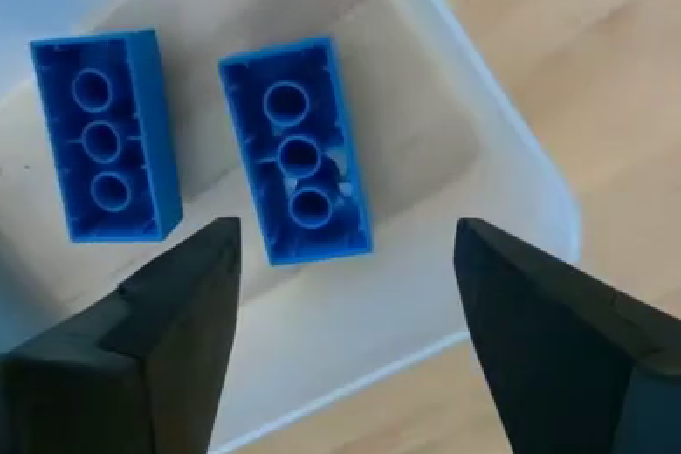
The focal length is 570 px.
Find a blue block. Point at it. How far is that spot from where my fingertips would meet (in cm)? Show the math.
Where the fingertips would meet: pixel (358, 247), depth ~ 11.0 cm
Blue block: pixel (102, 89), depth ~ 17.4 cm
Forward = object depth - fingertip depth = 17.4 - 11.0 = 6.4 cm
Right of the fingertips ~ -7.3 cm
Down from the fingertips ~ -3.7 cm
Straight-line distance = sqrt(forward**2 + right**2 + down**2) = sqrt(6.4**2 + (-7.3)**2 + (-3.7)**2) = 10.4 cm
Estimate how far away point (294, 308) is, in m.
0.203
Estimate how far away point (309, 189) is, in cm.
16.2
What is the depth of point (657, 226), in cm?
17.7
